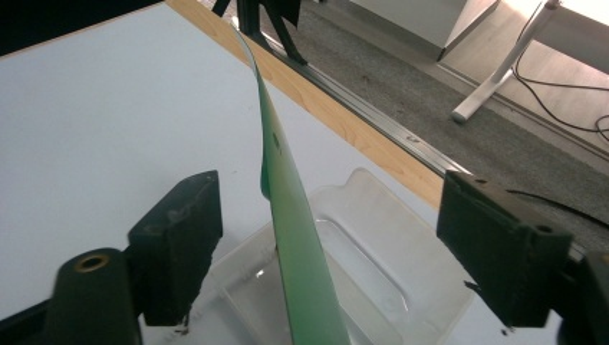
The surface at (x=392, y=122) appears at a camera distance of 1.312m.
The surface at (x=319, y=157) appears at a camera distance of 0.377m.
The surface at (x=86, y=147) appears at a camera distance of 0.355m.
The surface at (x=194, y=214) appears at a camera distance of 0.077m.
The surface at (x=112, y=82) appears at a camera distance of 0.412m.
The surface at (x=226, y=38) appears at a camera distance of 0.511m.
